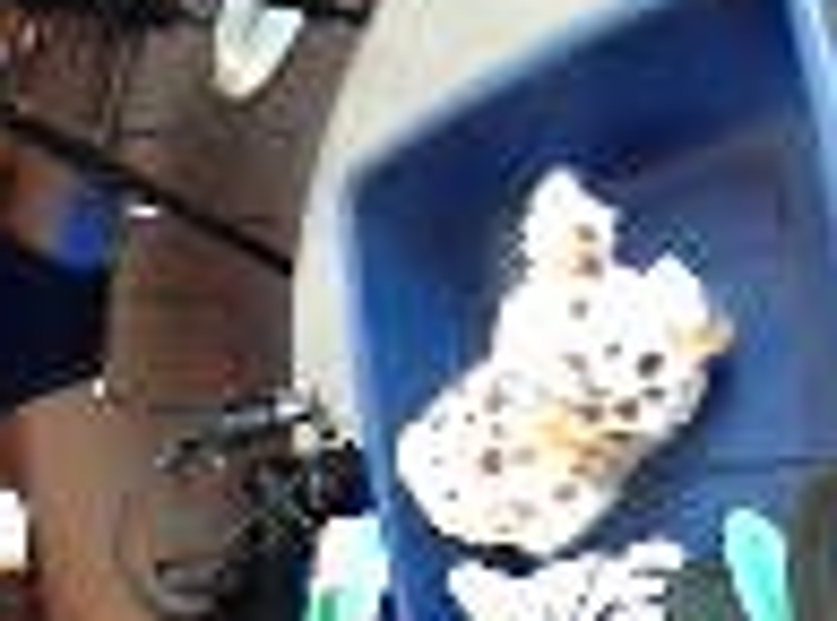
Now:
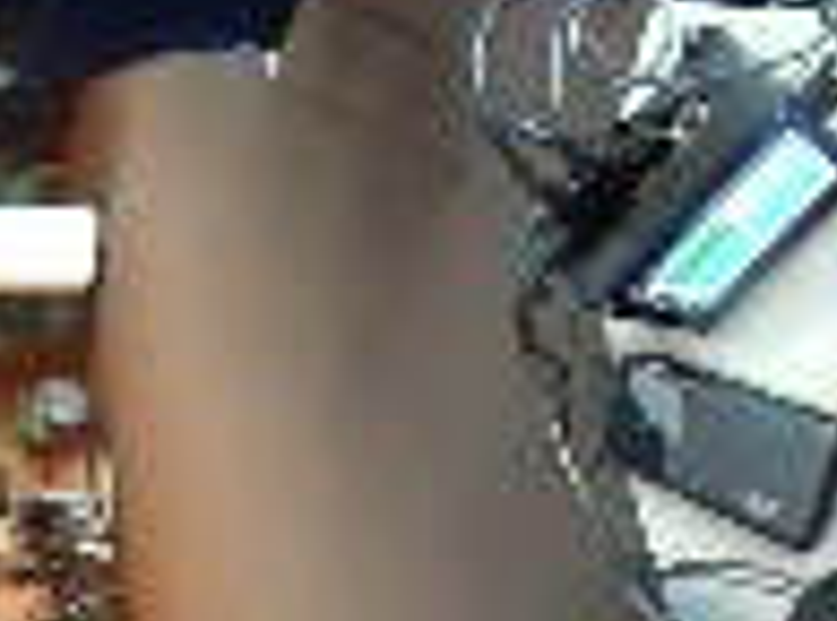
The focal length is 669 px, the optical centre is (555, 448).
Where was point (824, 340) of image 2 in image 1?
out of view
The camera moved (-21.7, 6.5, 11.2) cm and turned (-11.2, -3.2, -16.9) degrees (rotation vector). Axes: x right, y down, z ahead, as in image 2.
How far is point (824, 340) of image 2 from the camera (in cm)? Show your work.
Same point in image 1: out of view, so can't triangulate
Estimated depth ≈ 35.2 cm
